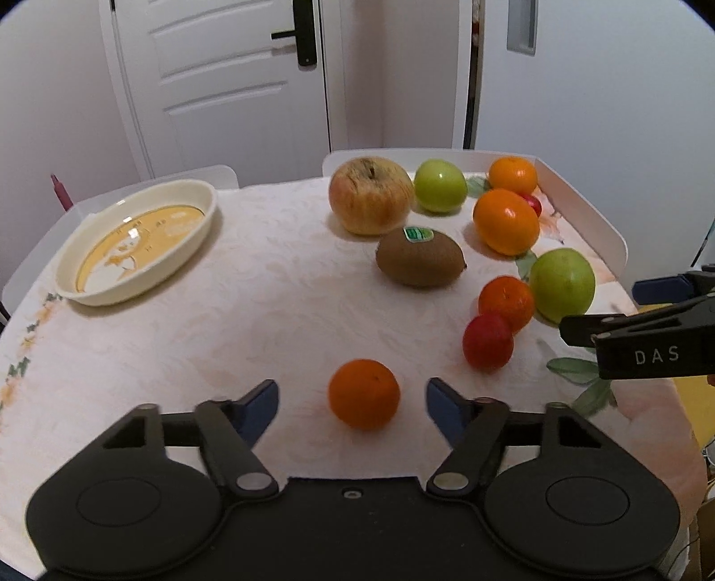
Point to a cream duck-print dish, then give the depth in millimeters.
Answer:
(134, 241), 305 millimeters

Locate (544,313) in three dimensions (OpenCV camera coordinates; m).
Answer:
(0.135, 0.003, 0.209)

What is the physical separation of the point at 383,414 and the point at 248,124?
1.219 metres

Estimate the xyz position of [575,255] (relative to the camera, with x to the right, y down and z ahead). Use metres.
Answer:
(0.155, -0.037, 0.194)

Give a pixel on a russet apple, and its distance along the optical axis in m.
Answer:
(370,194), 0.247 m

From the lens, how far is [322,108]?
1031 mm

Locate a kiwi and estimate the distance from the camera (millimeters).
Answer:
(419, 256), 220 millimeters

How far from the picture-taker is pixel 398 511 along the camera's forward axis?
0.053 metres

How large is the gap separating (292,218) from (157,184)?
0.200 m

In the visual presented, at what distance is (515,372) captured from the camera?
0.186m

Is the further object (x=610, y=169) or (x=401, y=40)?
(x=401, y=40)

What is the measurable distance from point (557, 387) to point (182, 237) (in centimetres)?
34.3

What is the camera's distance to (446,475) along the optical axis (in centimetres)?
6.2

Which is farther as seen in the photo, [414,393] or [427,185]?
[427,185]

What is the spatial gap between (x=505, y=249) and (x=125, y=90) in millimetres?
1391

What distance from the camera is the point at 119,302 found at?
0.802 feet

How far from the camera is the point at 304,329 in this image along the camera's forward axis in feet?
0.713

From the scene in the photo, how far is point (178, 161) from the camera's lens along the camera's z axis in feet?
3.642

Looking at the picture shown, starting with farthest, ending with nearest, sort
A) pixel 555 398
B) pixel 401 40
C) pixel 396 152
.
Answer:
pixel 401 40 > pixel 396 152 > pixel 555 398

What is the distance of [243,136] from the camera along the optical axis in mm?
1082

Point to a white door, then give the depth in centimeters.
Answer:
(223, 85), 92.1 centimeters
